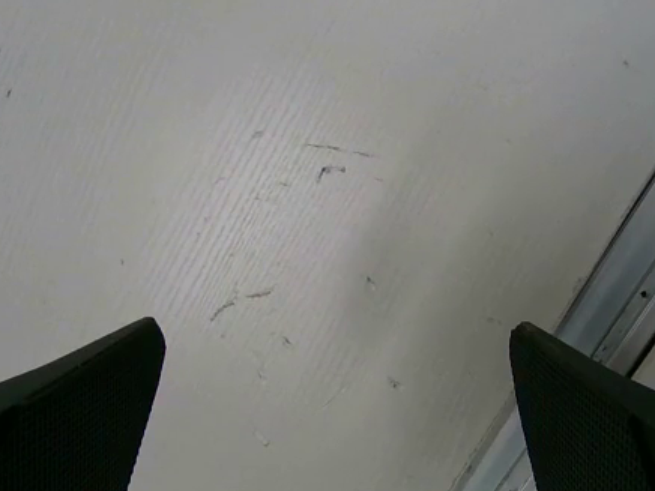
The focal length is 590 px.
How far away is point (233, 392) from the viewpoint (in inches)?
11.50

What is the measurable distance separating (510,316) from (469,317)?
0.059ft

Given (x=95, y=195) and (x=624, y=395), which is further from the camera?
(x=95, y=195)

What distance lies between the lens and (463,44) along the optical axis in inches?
10.28

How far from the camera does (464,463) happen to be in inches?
10.60

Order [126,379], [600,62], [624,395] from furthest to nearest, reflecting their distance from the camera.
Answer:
[600,62] > [126,379] > [624,395]

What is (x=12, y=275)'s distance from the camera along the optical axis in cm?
31.7

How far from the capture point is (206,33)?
0.943 ft

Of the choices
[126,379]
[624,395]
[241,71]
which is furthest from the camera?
[241,71]

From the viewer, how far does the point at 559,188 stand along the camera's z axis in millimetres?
254

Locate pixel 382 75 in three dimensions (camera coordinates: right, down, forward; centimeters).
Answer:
(2.5, -7.7, 27.0)

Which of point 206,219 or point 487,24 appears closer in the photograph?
point 487,24

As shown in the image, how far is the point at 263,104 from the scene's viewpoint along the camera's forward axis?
283 millimetres

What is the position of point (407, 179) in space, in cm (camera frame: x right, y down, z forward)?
(3.7, -3.0, 26.9)

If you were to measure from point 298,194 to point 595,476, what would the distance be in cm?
20.5

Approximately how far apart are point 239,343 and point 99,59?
0.157 metres

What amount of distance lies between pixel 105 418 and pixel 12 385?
0.071 ft

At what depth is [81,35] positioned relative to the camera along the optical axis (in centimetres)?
30.2

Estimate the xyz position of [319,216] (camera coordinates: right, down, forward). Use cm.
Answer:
(-0.4, -1.3, 27.9)

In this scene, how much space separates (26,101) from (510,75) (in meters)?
0.240

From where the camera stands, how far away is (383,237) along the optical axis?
0.272 metres

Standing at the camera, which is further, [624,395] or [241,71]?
[241,71]

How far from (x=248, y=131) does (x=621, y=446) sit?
232 millimetres
